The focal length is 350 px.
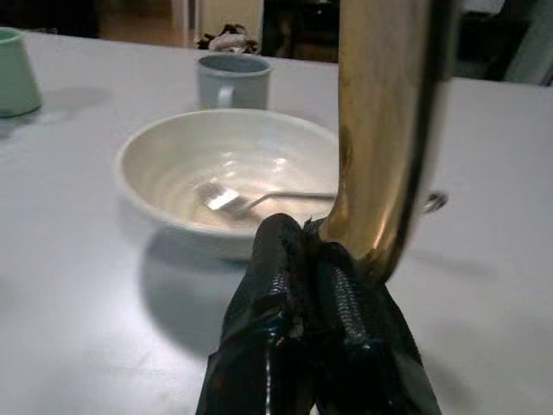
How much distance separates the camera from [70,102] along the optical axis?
41.7 centimetres

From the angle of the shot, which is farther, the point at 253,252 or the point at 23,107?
the point at 23,107

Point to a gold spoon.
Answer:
[389,130]

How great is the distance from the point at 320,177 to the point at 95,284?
16.6 centimetres

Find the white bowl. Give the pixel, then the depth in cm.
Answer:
[225, 178], 28.5 cm

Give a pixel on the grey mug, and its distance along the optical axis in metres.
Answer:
(231, 80), 0.337 metres

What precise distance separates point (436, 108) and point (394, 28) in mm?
19

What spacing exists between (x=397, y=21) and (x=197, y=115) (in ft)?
0.791

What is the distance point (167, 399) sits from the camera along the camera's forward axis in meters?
0.164

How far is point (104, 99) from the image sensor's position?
0.434 meters

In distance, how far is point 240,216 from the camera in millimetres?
256

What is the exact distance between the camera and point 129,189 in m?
0.201

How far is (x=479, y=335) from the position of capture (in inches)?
8.33

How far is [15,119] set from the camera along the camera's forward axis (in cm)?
37.4

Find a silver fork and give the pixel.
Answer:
(259, 201)

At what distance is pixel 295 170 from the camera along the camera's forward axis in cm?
27.6

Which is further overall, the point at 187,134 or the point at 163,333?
the point at 187,134

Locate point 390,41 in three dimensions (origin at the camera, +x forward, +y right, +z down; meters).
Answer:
(0.069, 0.023, -0.033)

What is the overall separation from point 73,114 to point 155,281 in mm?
279

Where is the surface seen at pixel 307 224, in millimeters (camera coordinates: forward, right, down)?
(93, 9, 5)

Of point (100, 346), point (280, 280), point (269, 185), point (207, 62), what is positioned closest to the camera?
point (280, 280)
